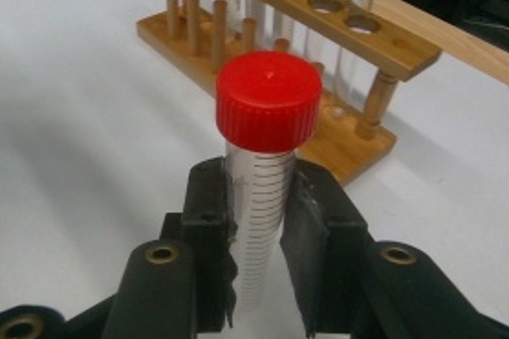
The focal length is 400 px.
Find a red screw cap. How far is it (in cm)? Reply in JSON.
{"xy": [270, 87], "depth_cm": 6.6}
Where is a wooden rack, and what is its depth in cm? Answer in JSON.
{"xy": [354, 127], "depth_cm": 28.5}
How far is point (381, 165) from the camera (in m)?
0.284
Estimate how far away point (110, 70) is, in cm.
34.4
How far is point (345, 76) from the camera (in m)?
0.270
